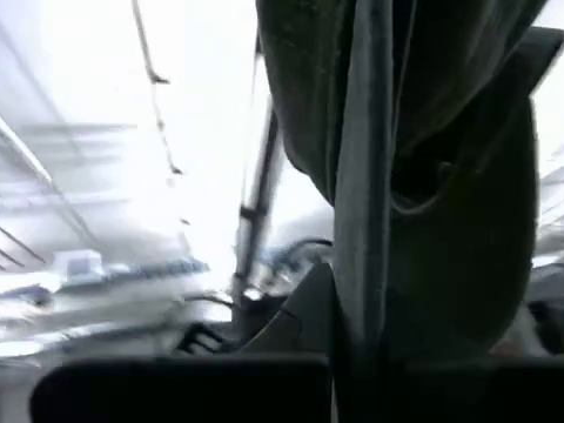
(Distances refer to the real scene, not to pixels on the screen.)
The straight-line distance between the spot at pixel (307,319) and the spot at pixel (354,170) is 3.5 cm.
Weighing the spot at pixel (376,272) against the spot at pixel (461,209) for camera distance, the nearer is the spot at pixel (376,272).
The distance between the camera and the spot at pixel (362,314) comes out to 7.6 cm.
In this image, the depth of the spot at pixel (272,348) is roughly 6.1 cm.
The spot at pixel (354,170) is at a depth of 8.6 cm.
The spot at pixel (307,319) has a depth from the camera of 7.1 cm.
Straight-line distance, the spot at pixel (362,314) to the spot at pixel (272,348): 2.4 cm.
The distance from the camera to the spot at pixel (373,58) is 8.0 cm.
